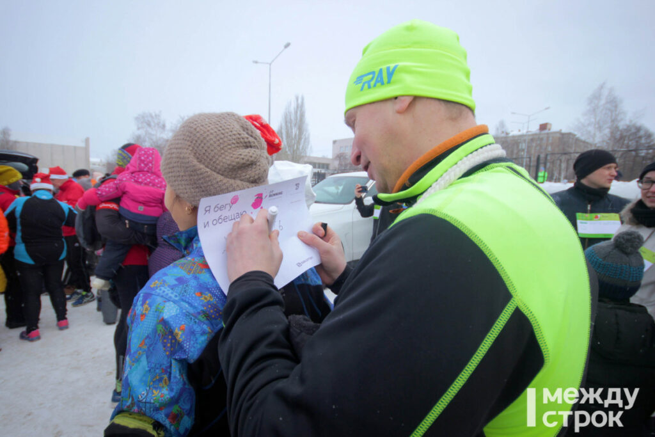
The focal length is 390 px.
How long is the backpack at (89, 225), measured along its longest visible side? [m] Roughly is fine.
approx. 0.5 metres

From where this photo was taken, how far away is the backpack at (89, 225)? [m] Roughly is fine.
approx. 2.6 metres

